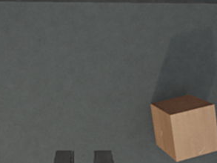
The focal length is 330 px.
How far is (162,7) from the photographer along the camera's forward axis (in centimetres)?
20.4

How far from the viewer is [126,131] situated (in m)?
0.211

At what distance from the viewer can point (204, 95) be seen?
22.2 centimetres

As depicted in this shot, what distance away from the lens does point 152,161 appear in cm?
21.9

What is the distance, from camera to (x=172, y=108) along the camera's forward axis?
19.7 centimetres

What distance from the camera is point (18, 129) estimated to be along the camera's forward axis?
19.2cm

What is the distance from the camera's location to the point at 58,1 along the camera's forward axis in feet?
0.609

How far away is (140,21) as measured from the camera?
7.92 inches

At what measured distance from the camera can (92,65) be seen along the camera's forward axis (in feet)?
0.648
